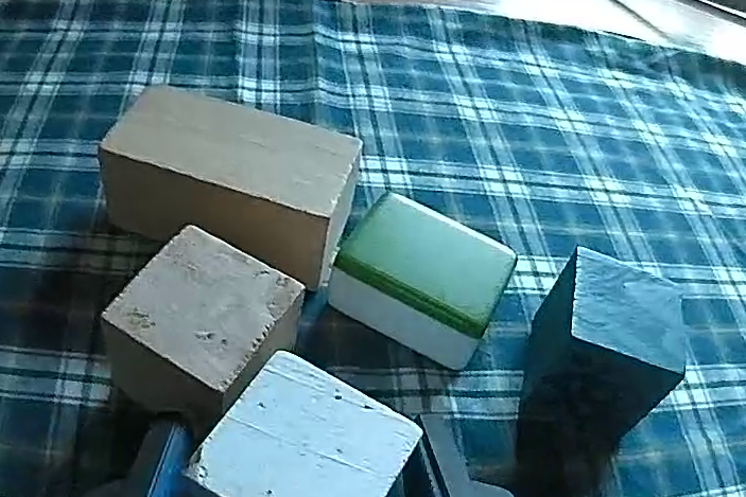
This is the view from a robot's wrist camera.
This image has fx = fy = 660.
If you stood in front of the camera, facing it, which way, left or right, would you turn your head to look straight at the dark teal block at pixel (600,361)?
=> Left.
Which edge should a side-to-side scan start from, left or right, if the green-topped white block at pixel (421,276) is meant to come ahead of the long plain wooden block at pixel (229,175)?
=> Right.
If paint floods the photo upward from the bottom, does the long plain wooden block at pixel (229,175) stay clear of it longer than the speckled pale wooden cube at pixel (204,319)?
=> Yes.
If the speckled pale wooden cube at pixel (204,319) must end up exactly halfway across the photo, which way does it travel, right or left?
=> Right.
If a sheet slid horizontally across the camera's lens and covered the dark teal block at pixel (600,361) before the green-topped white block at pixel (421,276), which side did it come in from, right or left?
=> Right.
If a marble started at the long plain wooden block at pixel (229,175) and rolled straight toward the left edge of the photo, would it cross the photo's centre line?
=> No.
